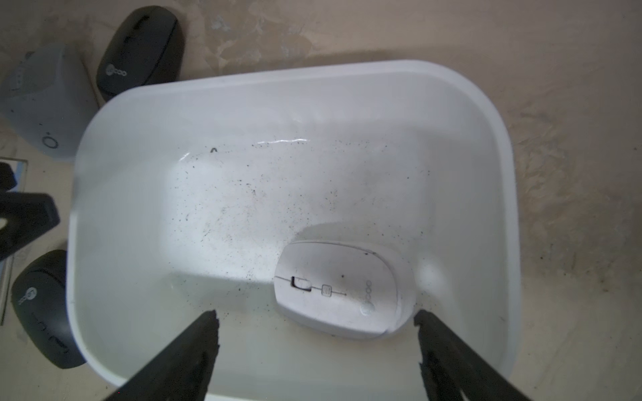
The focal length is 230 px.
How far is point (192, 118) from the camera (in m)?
0.17
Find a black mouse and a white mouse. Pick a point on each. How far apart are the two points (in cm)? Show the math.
Black mouse: pixel (143, 53), depth ≈ 19.4 cm
White mouse: pixel (344, 287), depth ≈ 14.6 cm
Offset across the image ≈ 23.9 cm
Depth offset = 19.4 − 14.6 = 4.8 cm
Total distance = √(offset across the image² + depth offset²) = √(23.9² + 4.8²) = 24.4 cm
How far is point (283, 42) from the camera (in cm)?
19.9
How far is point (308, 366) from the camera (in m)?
0.18
